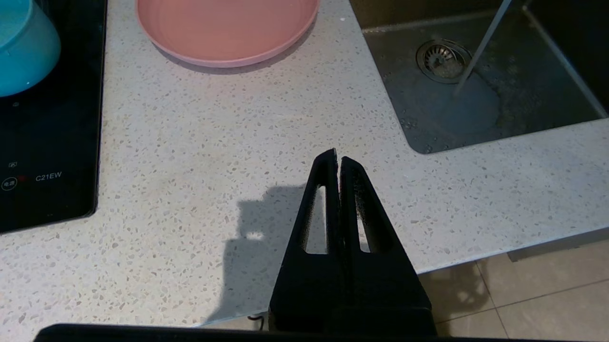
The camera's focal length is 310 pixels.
<question>depth from camera for the bench at <238, 142>
[m] Answer in JSON.</question>
<answer>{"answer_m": 0.292}</answer>
<question>depth from camera for the black cooktop at <48, 142>
[m] Answer in JSON.</question>
<answer>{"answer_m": 0.284}</answer>
<question>depth from camera for the point at <142, 127>
[m] Answer in JSON.</question>
<answer>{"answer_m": 0.296}</answer>
<question>depth from camera for the point at <416, 202>
[m] Answer in JSON.</question>
<answer>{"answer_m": 0.273}</answer>
<question>depth from camera for the point at <238, 123>
[m] Answer in JSON.</question>
<answer>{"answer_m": 0.301}</answer>
